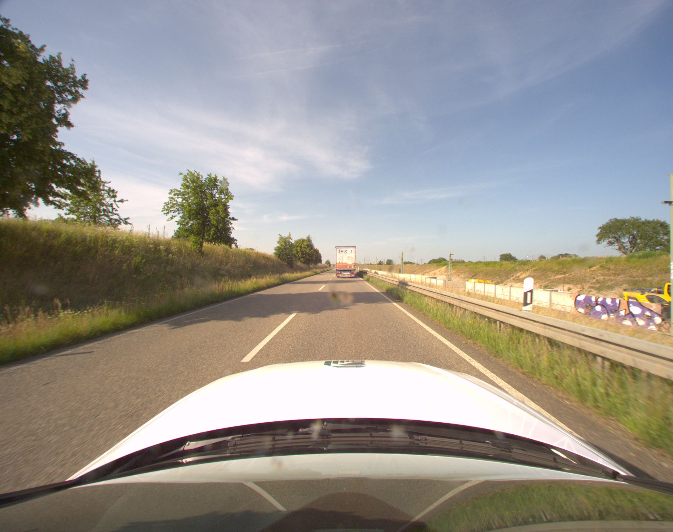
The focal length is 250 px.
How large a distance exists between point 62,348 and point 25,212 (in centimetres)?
585

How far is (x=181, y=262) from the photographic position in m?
15.8

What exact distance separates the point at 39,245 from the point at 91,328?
770cm

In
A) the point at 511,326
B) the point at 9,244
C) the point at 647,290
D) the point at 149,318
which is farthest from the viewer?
the point at 647,290

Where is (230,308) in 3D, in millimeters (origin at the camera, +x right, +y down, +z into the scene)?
(-4154, 1632, 9470)

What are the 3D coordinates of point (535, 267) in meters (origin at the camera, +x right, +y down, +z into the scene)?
(44.03, 0.76, 57.14)

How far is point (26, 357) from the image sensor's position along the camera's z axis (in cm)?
445

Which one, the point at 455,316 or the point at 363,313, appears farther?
the point at 363,313

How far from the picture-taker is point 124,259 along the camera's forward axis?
12412 mm

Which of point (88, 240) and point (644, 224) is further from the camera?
point (644, 224)

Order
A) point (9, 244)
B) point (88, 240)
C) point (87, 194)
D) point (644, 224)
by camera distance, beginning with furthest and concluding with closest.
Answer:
point (644, 224) → point (88, 240) → point (87, 194) → point (9, 244)

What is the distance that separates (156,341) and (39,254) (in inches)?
336

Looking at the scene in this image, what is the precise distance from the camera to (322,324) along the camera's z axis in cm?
662

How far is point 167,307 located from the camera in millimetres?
8120

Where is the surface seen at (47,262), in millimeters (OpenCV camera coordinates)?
(-10978, -62, 9418)

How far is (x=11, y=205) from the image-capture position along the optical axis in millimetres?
7376

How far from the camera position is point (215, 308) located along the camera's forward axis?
31.3ft

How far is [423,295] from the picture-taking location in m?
10.3

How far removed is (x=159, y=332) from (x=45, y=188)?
298 inches

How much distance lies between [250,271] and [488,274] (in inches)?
2631

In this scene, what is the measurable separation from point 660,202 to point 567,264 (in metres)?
46.4

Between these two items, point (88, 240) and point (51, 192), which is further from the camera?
point (88, 240)

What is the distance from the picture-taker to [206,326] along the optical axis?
21.4 feet
